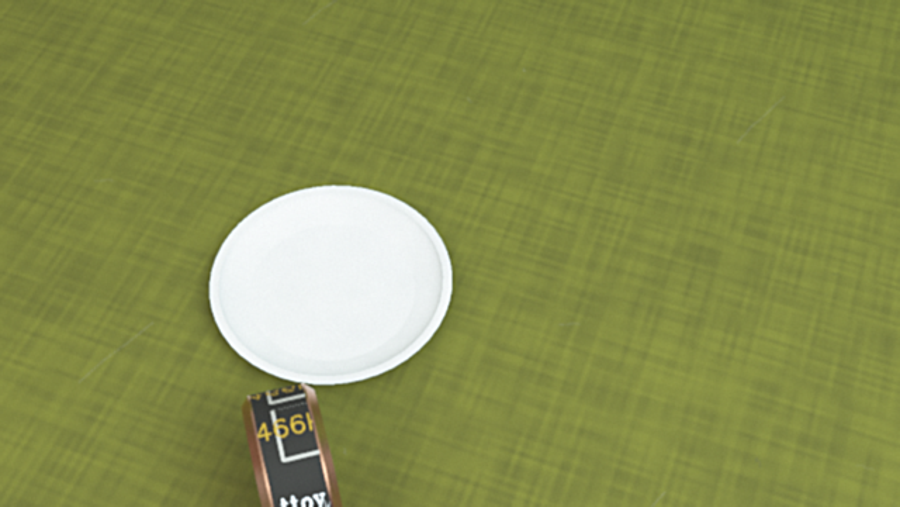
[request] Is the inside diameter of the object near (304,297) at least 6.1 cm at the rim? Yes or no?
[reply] Yes.
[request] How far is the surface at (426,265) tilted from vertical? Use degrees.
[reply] 64°.
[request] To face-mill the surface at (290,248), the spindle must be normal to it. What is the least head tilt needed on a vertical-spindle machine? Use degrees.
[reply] 0°.
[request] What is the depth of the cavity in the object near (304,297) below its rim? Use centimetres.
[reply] 1.0 cm.
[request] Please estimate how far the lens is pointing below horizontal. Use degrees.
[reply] 54°.
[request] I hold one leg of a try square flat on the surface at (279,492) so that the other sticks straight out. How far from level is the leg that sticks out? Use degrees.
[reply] 55°.
